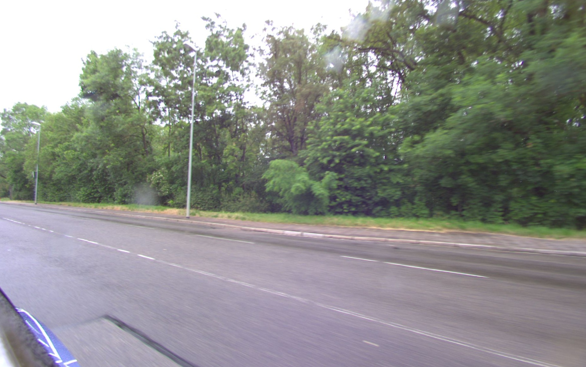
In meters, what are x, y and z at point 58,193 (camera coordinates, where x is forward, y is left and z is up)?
(42.17, 32.67, -1.31)

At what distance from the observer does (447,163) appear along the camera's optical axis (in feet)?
47.9

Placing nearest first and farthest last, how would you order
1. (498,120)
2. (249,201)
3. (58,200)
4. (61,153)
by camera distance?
(498,120), (249,201), (61,153), (58,200)

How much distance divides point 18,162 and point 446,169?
66605 millimetres

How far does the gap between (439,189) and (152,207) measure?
21.0m

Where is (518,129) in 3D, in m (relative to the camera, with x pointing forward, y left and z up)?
(13.88, -10.09, 2.36)

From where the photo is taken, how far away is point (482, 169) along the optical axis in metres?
13.6

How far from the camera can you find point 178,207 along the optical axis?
26714 millimetres

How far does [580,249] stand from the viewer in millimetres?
9137

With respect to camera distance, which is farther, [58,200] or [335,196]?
[58,200]

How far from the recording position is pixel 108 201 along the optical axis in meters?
34.6

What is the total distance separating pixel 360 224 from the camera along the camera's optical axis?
14.4 meters

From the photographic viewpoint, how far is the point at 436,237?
11025mm

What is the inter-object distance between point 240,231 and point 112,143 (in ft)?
68.8

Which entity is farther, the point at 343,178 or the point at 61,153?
the point at 61,153

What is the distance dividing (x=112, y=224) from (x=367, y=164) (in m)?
13.1

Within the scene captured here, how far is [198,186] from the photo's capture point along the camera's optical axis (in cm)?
2469

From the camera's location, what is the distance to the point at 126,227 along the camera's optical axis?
13217 millimetres

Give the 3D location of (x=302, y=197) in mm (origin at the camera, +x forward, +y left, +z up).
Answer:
(16953, -516, -776)

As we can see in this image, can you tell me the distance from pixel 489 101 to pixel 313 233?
8.35 meters

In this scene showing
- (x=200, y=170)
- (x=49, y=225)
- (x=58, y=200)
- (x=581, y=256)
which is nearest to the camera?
(x=581, y=256)

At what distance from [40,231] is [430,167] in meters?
16.0

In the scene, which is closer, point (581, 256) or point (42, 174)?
point (581, 256)
